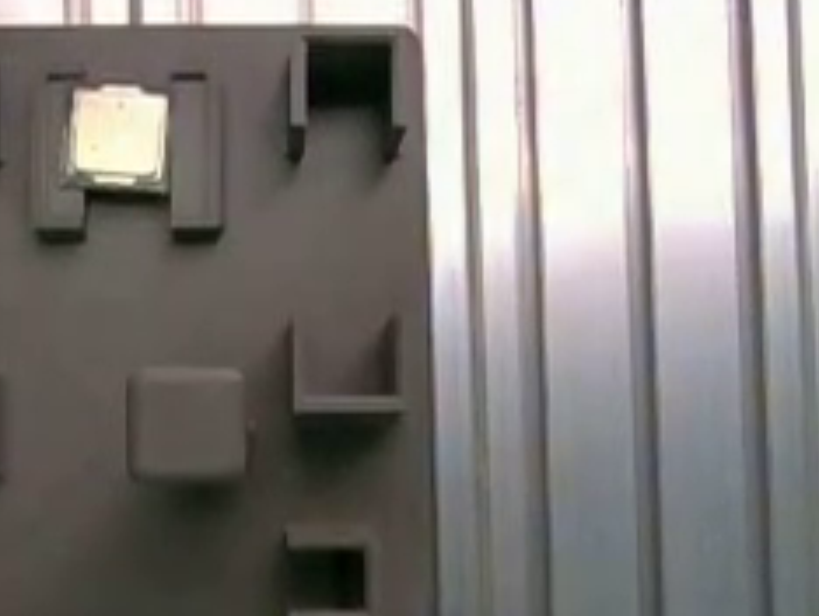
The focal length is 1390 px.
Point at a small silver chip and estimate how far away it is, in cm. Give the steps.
Location: (117, 124)
Endpoints: (117, 85), (117, 190)
Size in the image = 190 - 85 = 105 px
Physical size ≈ 3.6 cm
Depth = focal length · physical size / size in the image = 1390 · 3.6 / 105 = 47.7 cm
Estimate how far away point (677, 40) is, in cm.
49.7
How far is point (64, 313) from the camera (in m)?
0.477
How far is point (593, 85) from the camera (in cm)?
49.5
